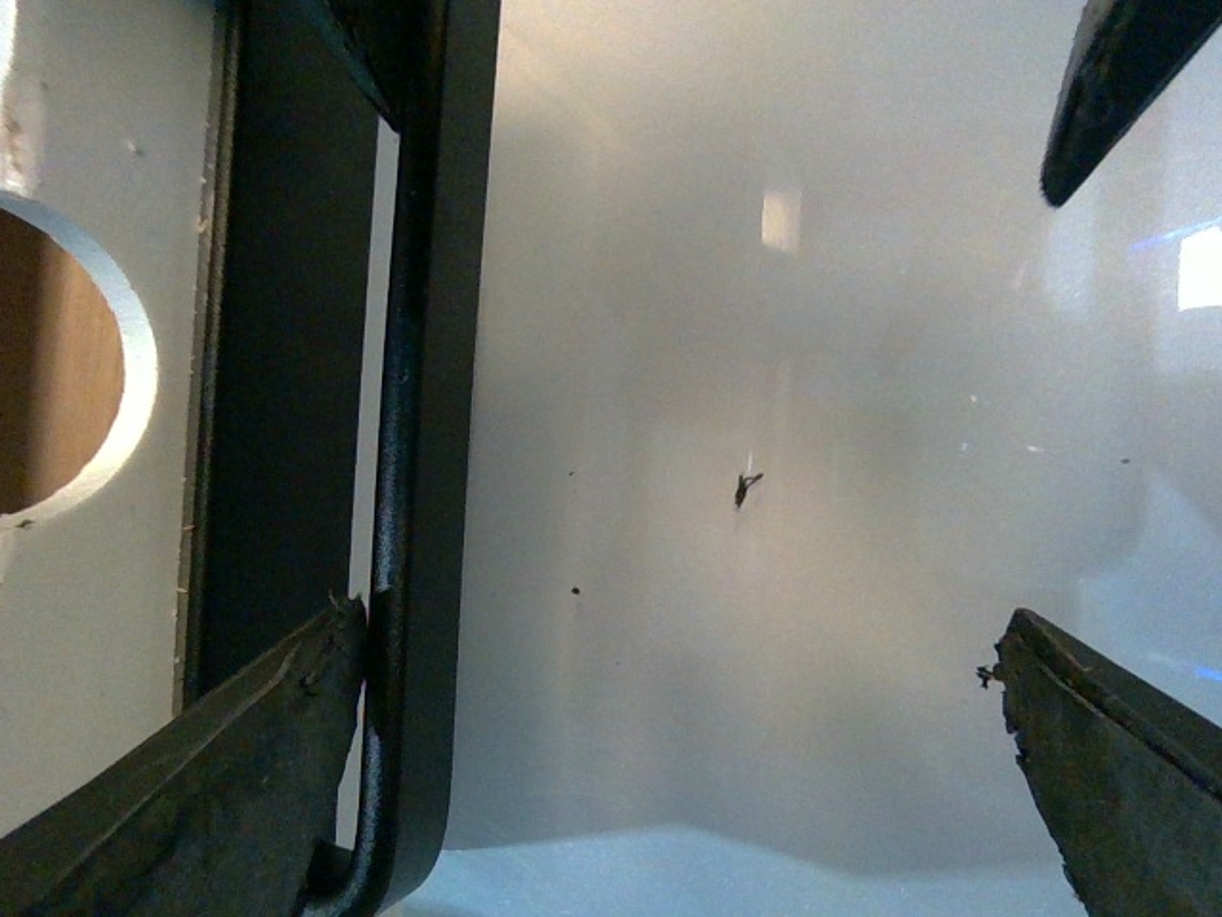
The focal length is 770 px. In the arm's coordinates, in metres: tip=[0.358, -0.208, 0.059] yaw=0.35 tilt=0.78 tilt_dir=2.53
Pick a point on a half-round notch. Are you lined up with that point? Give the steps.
Half-round notch: at (60, 363)
Spot straight below the gripper: (873, 583)
Error right in the image ≈ -0.185 m
Error up in the image ≈ 0.055 m
Image right, in the arm's axes = (cos(yaw), sin(yaw)) = (cos(0.35), sin(0.35)) = (0.939, 0.343)
Image up, in the arm's axes = (-sin(yaw), cos(yaw)) = (-0.343, 0.939)
Move = error right × image right + error up × image up = -0.185 × (0.939, 0.343) + 0.055 × (-0.343, 0.939) = (-0.193, -0.012) m
Goal = tip + move = (0.358, -0.208) + (-0.193, -0.012) = (0.165, -0.220) m
Distance to move = √((-0.193)² + (-0.012)²) = 0.193 m
Lined up (within 0.02 m)? 0.193 ≥ 0.02, so no
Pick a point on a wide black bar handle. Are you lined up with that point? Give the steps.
Wide black bar handle: at (413, 383)
Spot straight below the gripper: (873, 583)
Error right in the image ≈ -0.024 m
Error up in the image ≈ 0.030 m
Image right, in the arm's axes = (cos(yaw), sin(yaw)) = (cos(0.35), sin(0.35)) = (0.939, 0.343)
Image up, in the arm's axes = (-sin(yaw), cos(yaw)) = (-0.343, 0.939)
Move = error right × image right + error up × image up = -0.024 × (0.939, 0.343) + 0.030 × (-0.343, 0.939) = (-0.033, 0.020) m
Goal = tip + move = (0.358, -0.208) + (-0.033, 0.020) = (0.325, -0.188) m
Distance to move = √((-0.033)² + 0.020²) = 0.039 m
Lined up (within 0.02 m)? 0.039 ≥ 0.02, so no
